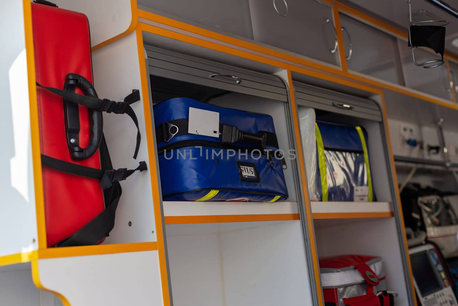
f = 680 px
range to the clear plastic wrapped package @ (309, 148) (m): 2.28
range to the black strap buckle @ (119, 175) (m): 1.66
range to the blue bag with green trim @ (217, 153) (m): 1.89
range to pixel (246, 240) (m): 2.28
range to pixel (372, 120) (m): 2.56
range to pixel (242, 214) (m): 1.95
